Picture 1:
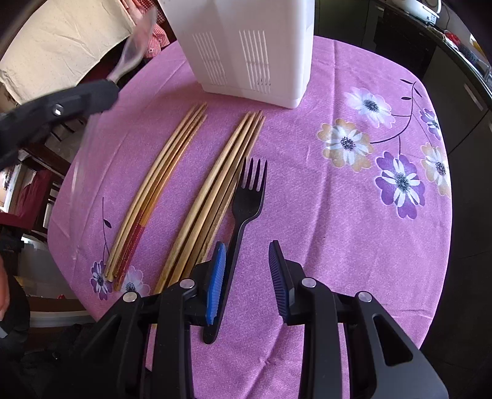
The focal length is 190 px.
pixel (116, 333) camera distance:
2 in
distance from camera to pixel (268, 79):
6 in
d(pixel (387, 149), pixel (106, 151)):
15 in
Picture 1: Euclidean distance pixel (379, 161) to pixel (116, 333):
9 in
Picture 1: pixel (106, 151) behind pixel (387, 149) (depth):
3 in
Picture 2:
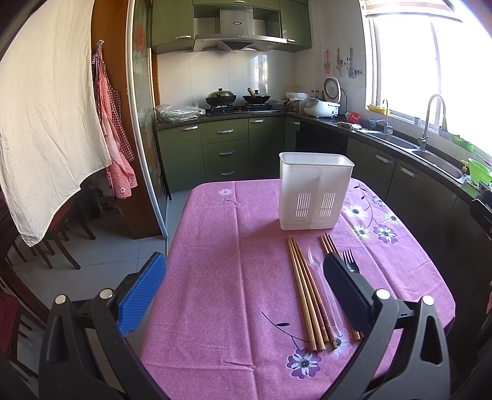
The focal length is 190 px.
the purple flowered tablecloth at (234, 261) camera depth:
13 in
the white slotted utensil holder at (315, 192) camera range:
14 in
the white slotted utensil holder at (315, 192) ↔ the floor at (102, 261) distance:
63 in
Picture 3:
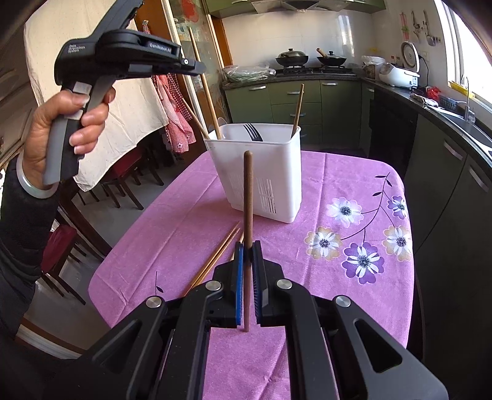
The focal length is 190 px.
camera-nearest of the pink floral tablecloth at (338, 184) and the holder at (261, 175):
The holder
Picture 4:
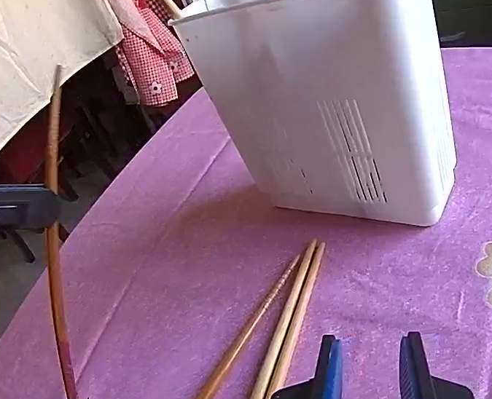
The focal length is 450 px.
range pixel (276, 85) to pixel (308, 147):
2 in
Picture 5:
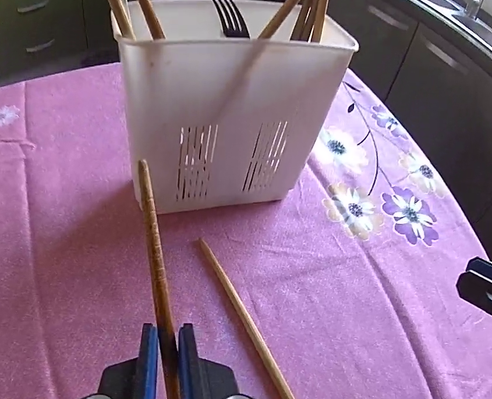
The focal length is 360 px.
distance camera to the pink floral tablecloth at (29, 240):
10 in
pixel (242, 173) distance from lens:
11 in
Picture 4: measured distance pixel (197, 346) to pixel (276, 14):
8 in
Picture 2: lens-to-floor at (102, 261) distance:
46 in
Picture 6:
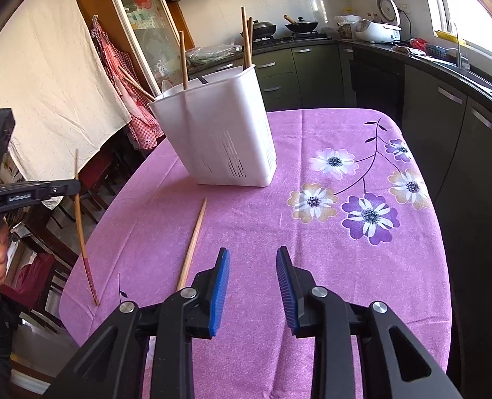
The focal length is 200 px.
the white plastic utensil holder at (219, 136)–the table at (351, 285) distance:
9 in
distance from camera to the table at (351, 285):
6 in
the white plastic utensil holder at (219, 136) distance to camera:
9 in
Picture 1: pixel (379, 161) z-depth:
6 in
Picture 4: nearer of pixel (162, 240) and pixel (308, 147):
Pixel (308, 147)
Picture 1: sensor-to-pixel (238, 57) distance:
6 in
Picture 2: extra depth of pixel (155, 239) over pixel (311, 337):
48 in
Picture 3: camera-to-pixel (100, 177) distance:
31 in
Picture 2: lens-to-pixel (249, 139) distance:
72 in
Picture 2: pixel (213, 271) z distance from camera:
13 in
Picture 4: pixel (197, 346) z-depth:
11 in
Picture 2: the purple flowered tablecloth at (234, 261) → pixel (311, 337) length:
8 in
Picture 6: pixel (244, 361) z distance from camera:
6 in
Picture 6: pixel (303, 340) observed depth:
6 in
